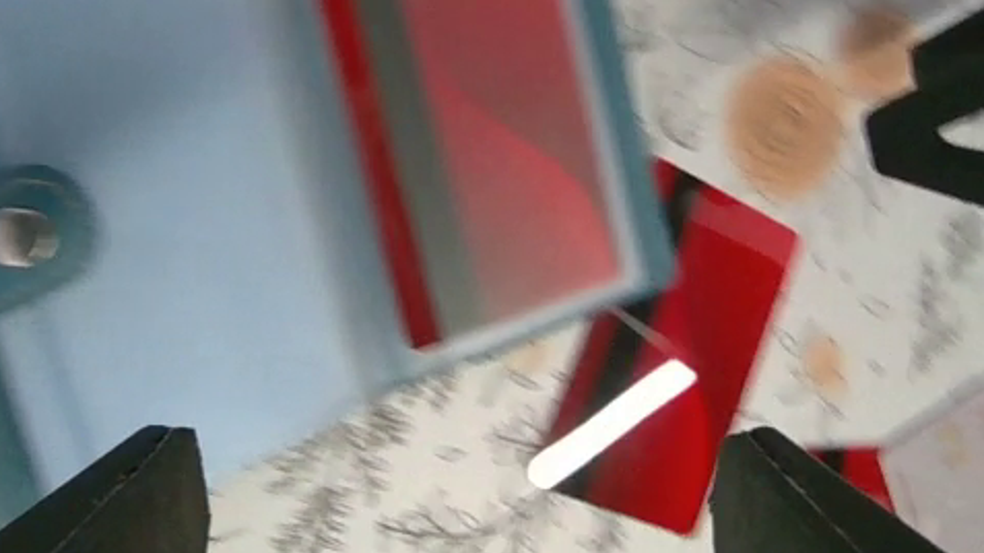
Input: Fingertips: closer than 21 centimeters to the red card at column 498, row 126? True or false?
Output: true
